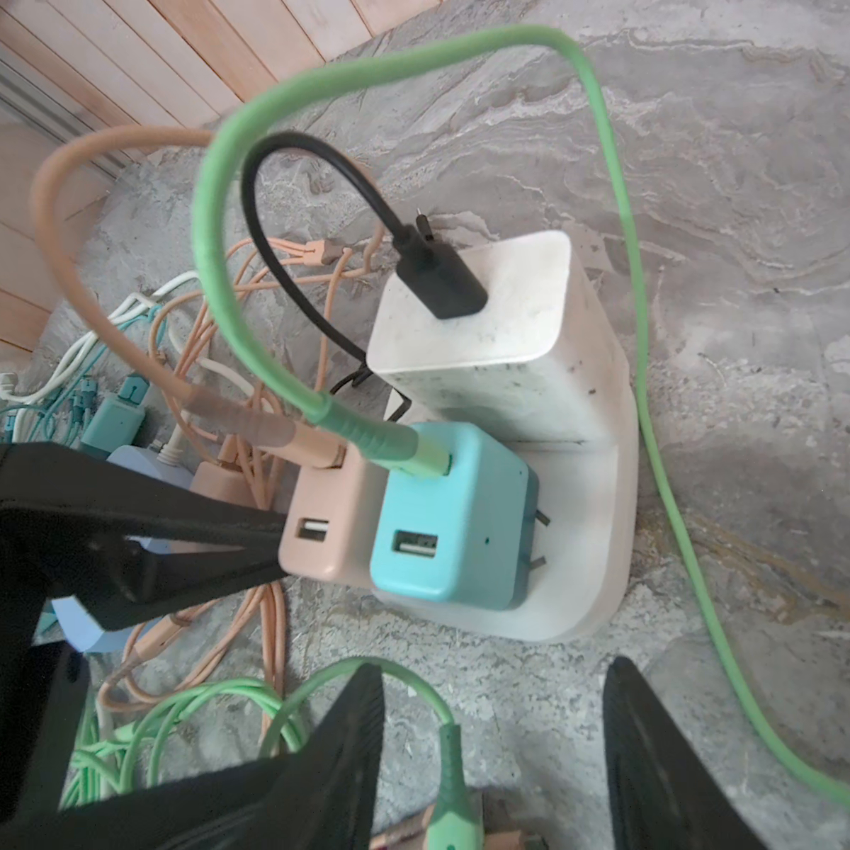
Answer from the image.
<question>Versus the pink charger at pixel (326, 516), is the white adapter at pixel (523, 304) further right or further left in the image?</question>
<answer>right</answer>
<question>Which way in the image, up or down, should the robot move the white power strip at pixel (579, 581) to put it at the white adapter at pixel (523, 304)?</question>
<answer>up</answer>
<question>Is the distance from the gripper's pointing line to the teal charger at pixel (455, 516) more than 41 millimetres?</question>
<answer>No</answer>
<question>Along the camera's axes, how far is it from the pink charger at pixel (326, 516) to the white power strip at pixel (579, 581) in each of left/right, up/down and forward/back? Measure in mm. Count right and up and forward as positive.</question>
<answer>[67, -18, 5]</answer>
